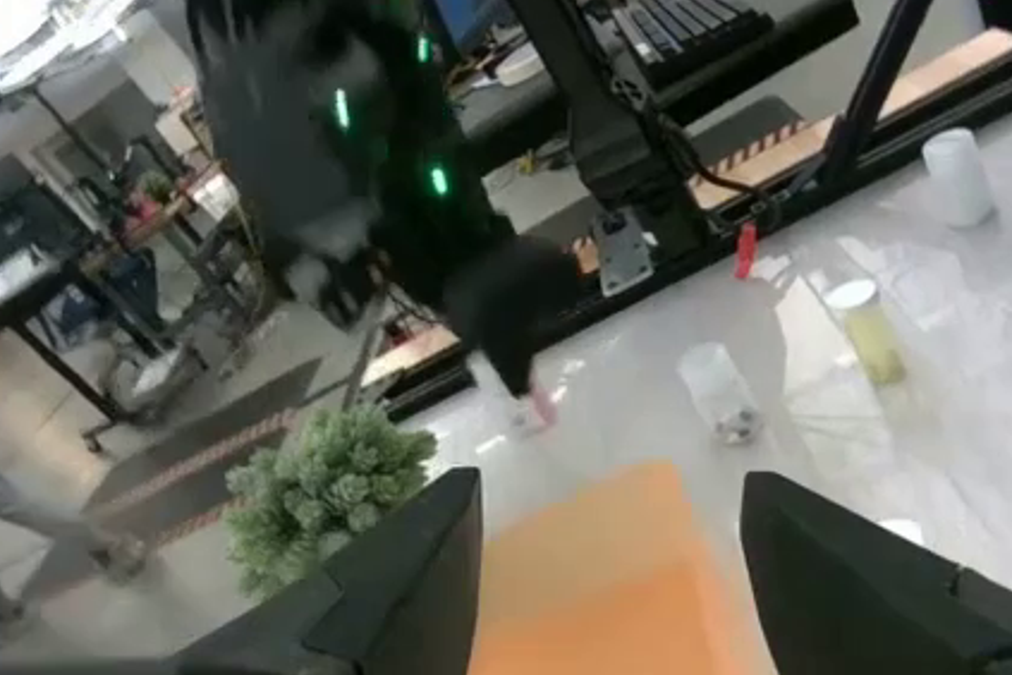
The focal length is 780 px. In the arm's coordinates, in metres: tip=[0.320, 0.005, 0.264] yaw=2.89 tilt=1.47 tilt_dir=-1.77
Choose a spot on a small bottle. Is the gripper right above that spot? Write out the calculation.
Small bottle: at (855, 302)
Spot straight below the gripper: below the picture
Offset right in the picture ≈ 0.096 m
Offset up in the picture ≈ 0.317 m
Picture right, in the arm's axes = (cos(yaw), sin(yaw)) = (cos(2.89), sin(2.89)) = (-0.969, 0.249)
Picture up, in the arm's axes = (-sin(yaw), cos(yaw)) = (-0.249, -0.969)
Move = offset right × picture right + offset up × picture up = 0.096 × (-0.969, 0.249) + 0.317 × (-0.249, -0.969) = (-0.172, -0.283) m
New position = tip + move = (0.320, 0.005) + (-0.172, -0.283) = (0.148, -0.278) m
Length of the move = √((-0.172)² + (-0.283)²) = 0.331 m
Lined up (within 0.02 m)? 0.331 ≥ 0.02, so no
